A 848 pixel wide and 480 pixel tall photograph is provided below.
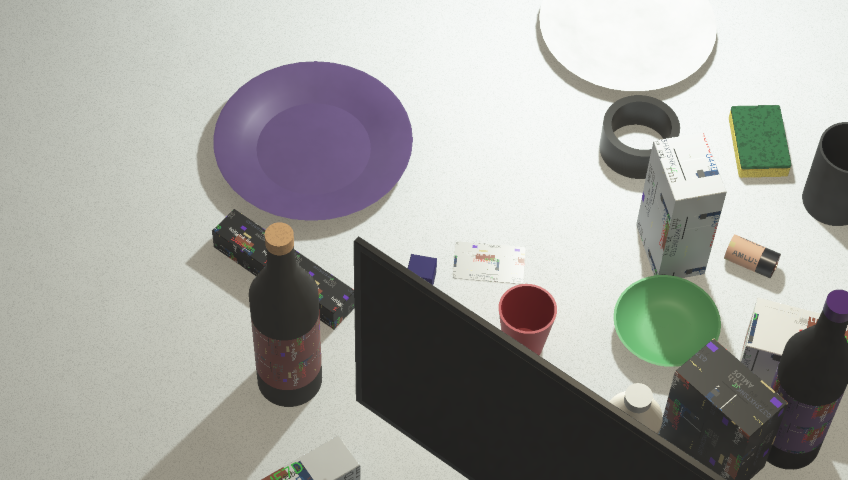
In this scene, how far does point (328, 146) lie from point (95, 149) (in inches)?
11.61

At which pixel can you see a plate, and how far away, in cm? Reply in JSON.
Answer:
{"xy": [313, 140], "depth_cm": 238.7}

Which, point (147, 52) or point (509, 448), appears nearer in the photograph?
point (509, 448)

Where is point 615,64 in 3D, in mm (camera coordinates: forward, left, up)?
(2468, -252, 231)

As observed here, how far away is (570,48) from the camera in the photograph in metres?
2.473

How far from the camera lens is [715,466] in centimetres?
209.6

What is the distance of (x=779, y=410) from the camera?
79.32 inches

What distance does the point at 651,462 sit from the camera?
1.727 metres

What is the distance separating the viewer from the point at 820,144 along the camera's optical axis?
7.440 ft

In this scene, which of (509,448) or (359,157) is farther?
(359,157)

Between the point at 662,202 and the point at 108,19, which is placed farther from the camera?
the point at 108,19

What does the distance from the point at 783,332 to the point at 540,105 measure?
1.552ft

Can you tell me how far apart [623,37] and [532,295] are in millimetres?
472

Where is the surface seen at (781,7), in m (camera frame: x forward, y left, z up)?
(2.535, -0.483, 0.314)

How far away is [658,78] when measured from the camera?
244.2 cm

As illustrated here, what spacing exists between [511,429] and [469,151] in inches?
23.64

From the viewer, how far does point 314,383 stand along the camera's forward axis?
2160mm

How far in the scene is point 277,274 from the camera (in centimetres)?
198.3

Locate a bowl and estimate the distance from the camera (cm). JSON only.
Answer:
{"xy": [666, 319], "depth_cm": 224.9}
